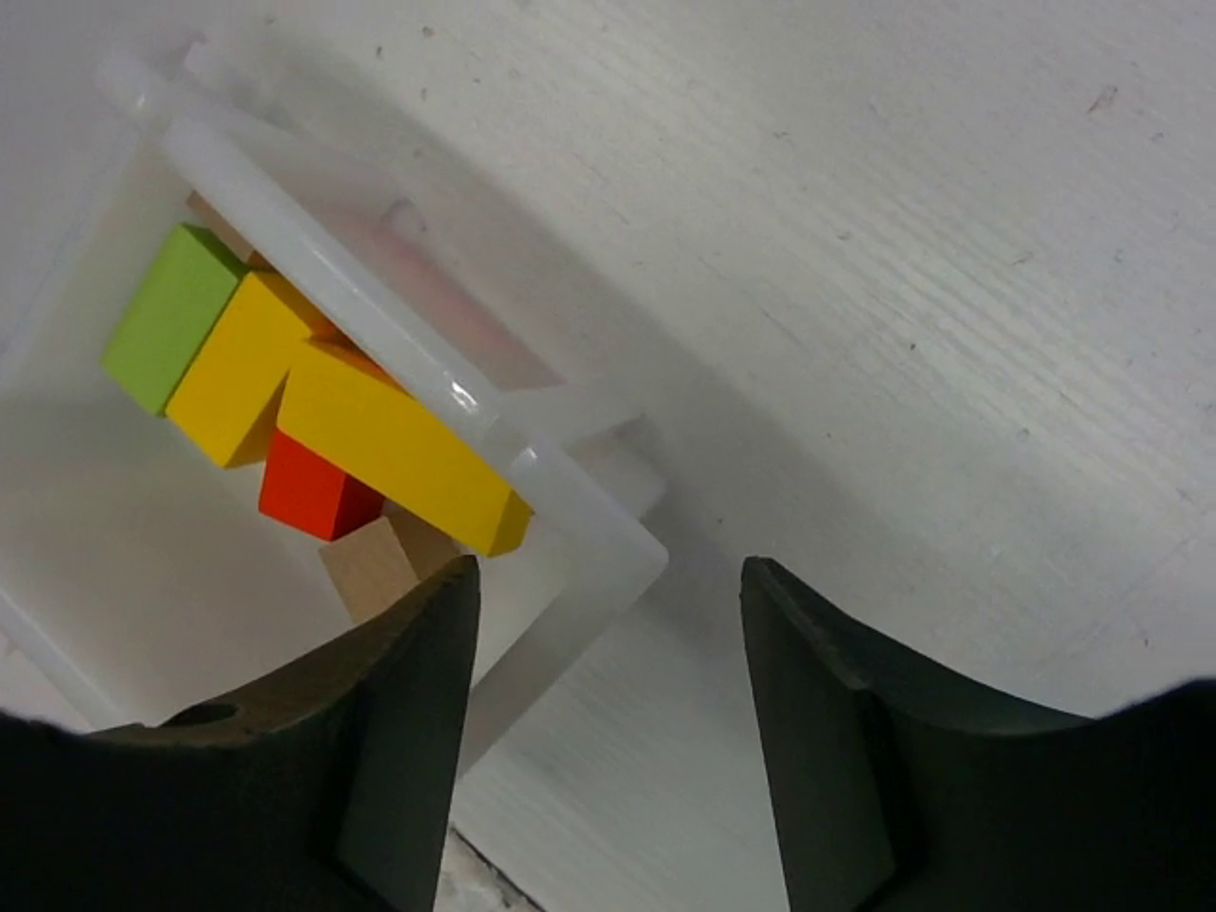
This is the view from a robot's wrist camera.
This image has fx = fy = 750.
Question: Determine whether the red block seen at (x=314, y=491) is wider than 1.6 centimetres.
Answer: yes

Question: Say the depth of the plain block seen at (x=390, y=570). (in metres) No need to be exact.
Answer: 0.20 metres

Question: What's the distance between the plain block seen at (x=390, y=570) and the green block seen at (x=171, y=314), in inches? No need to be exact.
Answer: 4 inches

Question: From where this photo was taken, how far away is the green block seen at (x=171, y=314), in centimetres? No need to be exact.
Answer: 20 centimetres

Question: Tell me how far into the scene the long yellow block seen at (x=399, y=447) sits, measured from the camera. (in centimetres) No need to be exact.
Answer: 18 centimetres

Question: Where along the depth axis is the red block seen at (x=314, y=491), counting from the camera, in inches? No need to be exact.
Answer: 8 inches

